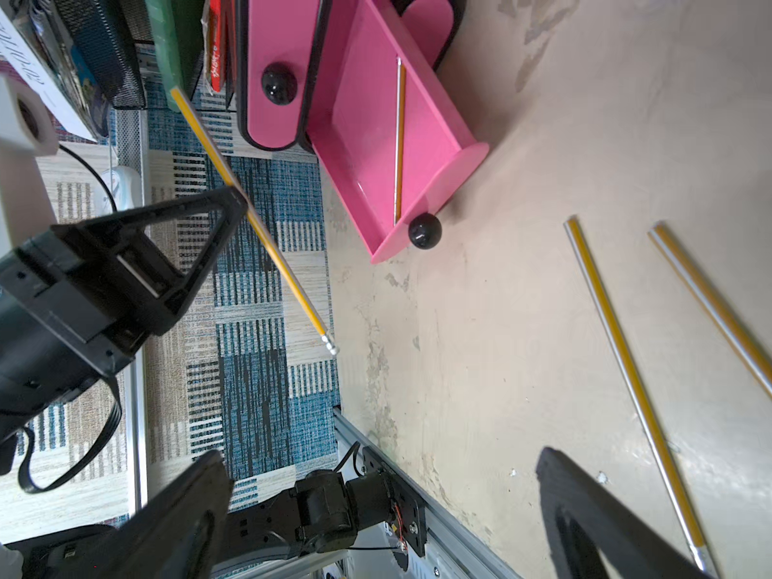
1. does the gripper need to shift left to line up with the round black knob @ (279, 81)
Yep.
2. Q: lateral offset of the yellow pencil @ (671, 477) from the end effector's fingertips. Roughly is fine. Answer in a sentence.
Laterally, the yellow pencil @ (671, 477) lies away from the gripper tips by 6 inches right.
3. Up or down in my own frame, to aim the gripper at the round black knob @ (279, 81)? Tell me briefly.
Shift up.
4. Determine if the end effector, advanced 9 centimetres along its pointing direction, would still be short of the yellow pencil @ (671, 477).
Nope.
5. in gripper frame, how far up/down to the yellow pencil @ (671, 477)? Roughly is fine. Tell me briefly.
Shift 3 inches down.
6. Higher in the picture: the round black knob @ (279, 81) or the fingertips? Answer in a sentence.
The round black knob @ (279, 81) is higher in the picture.
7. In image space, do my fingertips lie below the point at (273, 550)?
Nope.
